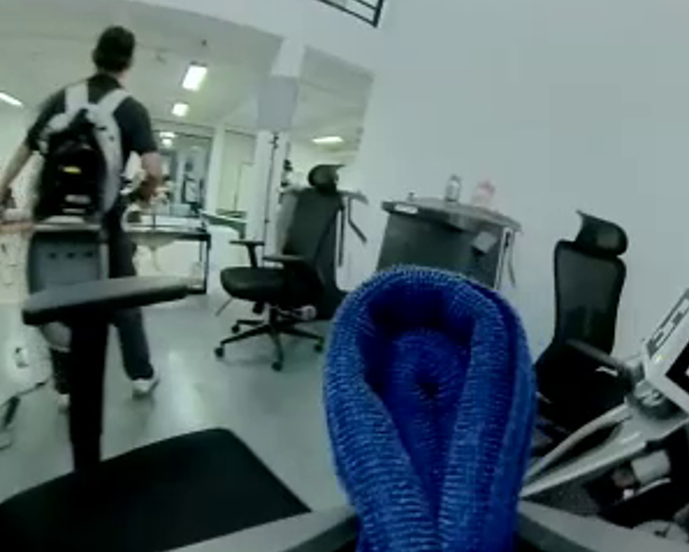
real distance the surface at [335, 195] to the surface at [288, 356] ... 1.01m
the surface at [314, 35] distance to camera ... 3.05m
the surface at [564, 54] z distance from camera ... 1.63m
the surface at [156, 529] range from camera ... 0.40m
